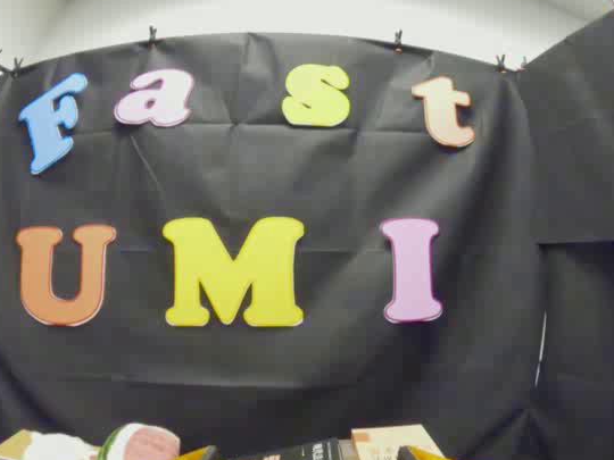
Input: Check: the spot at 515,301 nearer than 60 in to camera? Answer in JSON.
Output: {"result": true}
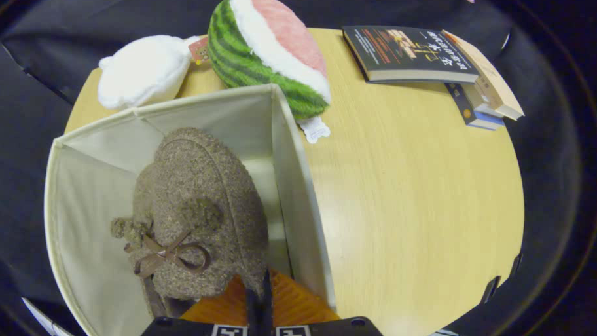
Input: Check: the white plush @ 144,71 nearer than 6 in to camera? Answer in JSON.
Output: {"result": false}
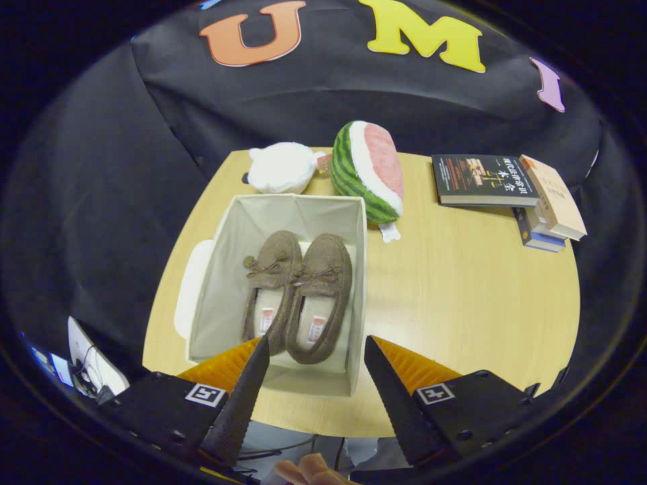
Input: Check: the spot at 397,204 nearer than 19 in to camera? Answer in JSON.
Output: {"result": true}
